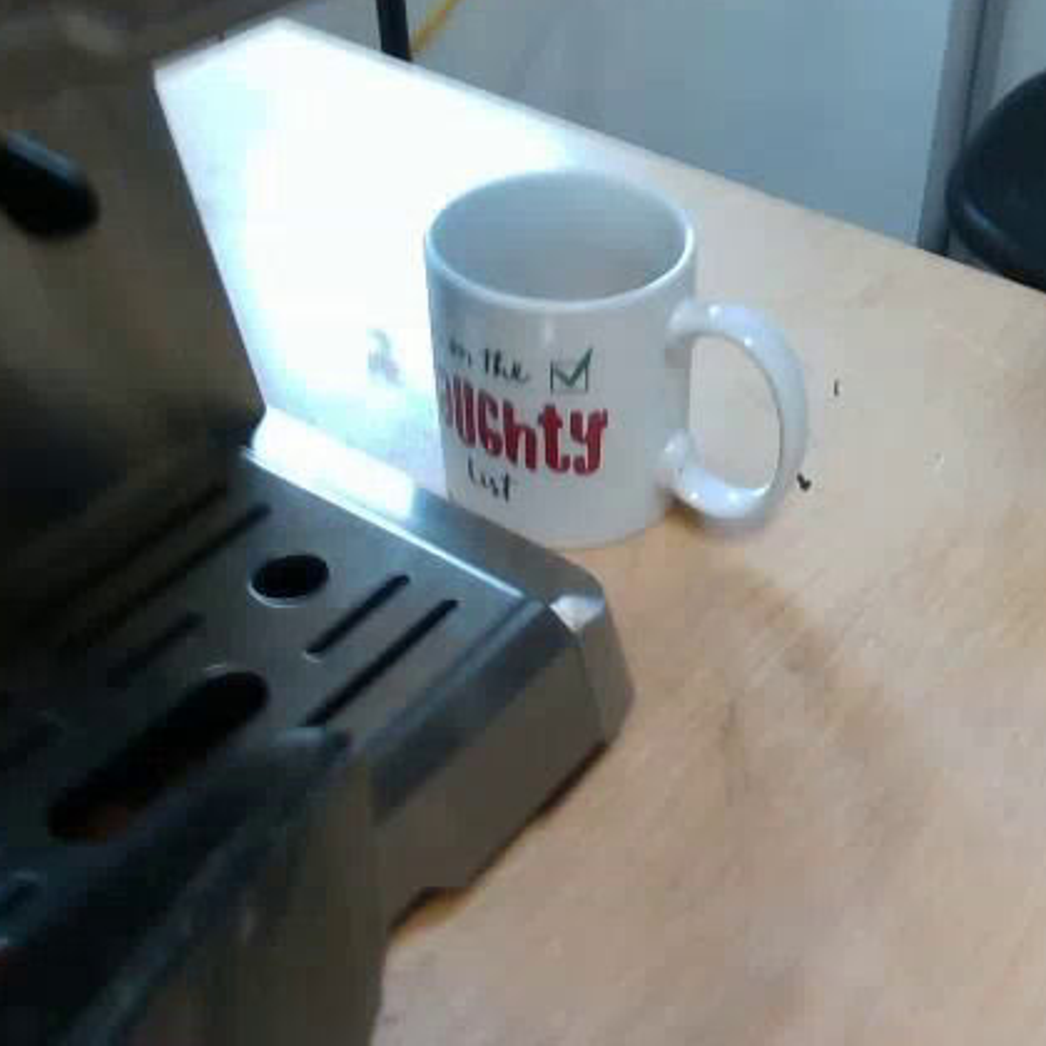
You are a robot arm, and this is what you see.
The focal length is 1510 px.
In the comparison between the counter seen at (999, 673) and the machine, the closer to the camera is the machine.
The estimated width of the mug is 103mm.
From the camera's viewpoint, the farther of the drip tray and the mug is the mug.
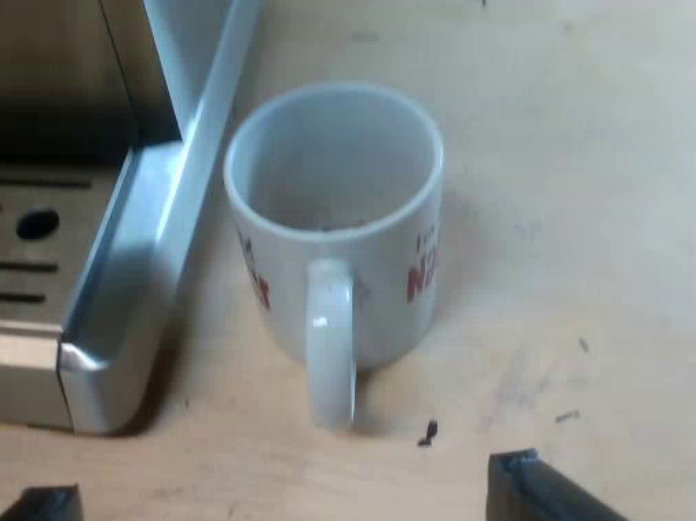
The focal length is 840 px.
The estimated width of the white mug is 78mm.
